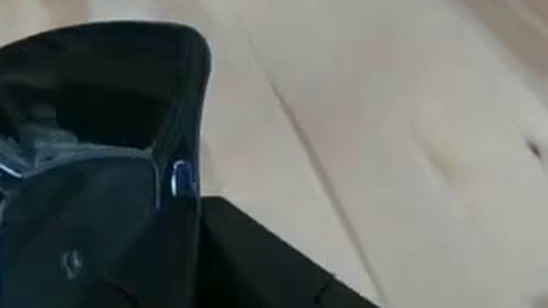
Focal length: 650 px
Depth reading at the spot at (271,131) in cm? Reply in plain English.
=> The estimated depth of the spot at (271,131) from the camera is 33.0 cm.
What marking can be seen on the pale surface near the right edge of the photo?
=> There is a small dark spot on it, like a knot in wood.
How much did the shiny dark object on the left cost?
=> The photo doesn't show its price, so I can't tell.
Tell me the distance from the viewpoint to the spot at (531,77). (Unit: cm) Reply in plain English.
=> In this image, the depth of the spot at (531,77) is roughly 29.0 cm.
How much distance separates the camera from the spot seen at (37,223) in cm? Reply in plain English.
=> The spot seen at (37,223) sits 12.2 cm from the camera.
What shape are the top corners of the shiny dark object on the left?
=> Rounded
